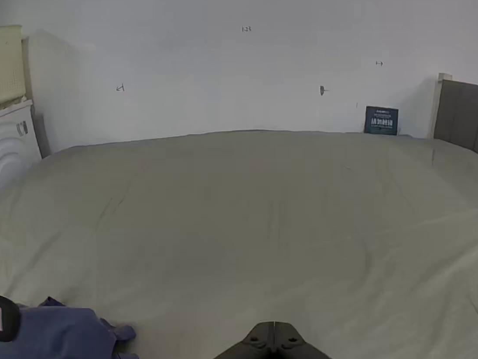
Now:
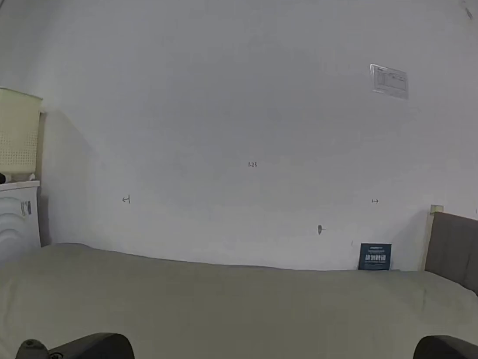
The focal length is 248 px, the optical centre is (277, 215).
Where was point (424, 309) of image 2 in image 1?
[432, 163]
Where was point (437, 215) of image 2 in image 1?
[445, 84]
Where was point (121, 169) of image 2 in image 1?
[111, 60]
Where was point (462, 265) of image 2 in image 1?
[472, 131]
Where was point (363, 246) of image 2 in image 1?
[368, 109]
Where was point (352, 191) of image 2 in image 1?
[354, 51]
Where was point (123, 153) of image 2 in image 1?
[111, 44]
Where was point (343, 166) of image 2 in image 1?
[343, 26]
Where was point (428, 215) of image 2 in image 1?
[436, 83]
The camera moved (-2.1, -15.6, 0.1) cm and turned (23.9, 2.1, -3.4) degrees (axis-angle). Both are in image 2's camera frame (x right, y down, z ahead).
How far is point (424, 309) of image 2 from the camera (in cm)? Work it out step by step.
Match in image 1: (432, 163)
Lens distortion: too large to triangulate
Depth: about 69.7 cm
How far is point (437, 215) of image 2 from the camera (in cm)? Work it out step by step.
Match in image 1: (445, 84)
Lens distortion: too large to triangulate
Depth: about 107.2 cm
